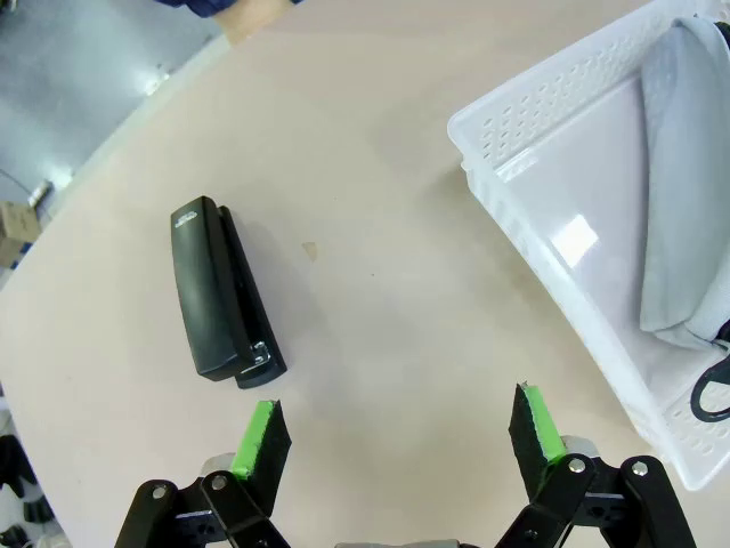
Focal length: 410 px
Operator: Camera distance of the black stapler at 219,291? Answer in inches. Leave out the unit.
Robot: 8
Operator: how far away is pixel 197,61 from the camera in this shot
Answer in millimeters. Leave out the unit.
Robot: 1391
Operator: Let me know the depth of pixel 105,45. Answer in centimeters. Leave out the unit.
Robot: 112
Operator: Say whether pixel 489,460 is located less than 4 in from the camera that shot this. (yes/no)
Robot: No
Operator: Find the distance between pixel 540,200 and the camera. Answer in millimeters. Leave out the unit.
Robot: 235
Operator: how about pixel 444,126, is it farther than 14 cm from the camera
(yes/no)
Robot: Yes
